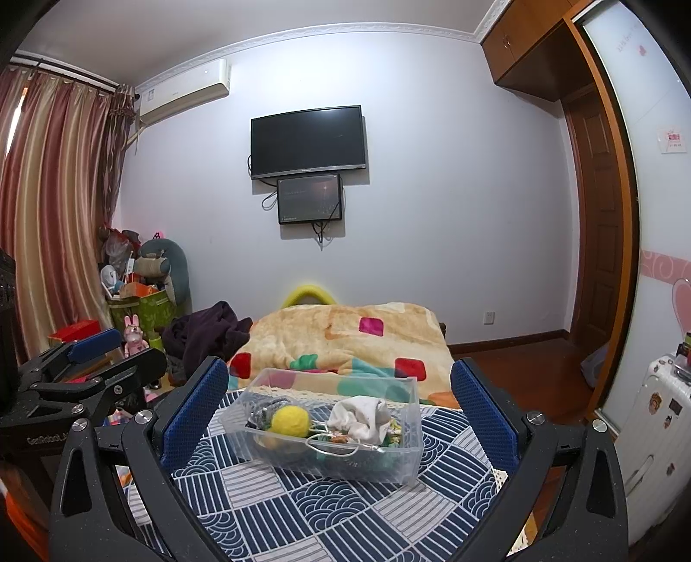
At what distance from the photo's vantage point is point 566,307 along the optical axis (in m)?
1.659

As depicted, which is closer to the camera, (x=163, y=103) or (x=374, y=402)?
(x=374, y=402)

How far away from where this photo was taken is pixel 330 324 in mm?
927

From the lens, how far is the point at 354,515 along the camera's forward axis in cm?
22.1

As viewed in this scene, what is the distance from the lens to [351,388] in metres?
0.449

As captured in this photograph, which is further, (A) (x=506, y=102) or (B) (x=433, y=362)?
(A) (x=506, y=102)

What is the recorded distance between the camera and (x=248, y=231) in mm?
1696

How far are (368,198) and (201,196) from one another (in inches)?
46.23

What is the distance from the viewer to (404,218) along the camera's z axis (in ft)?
5.306

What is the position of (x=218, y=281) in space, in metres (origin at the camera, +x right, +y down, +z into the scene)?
(-0.852, -0.043, 1.785)

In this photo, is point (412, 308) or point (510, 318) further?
point (510, 318)

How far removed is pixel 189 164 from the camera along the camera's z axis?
1.614 metres

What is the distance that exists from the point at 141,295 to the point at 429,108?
2257mm

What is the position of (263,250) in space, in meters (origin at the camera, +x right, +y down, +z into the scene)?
(-0.491, -0.246, 1.719)

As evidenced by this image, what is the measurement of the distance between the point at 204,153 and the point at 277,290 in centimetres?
115.0

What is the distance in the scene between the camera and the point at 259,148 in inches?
59.21

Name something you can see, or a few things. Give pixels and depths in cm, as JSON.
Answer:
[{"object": "white pouch", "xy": [360, 417], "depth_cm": 29.9}, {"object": "dark television", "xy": [308, 141], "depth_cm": 147.6}, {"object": "yellow ball", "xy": [290, 422], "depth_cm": 29.4}, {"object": "orange blanket", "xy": [346, 333], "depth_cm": 86.8}]

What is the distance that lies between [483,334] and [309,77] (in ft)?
7.372
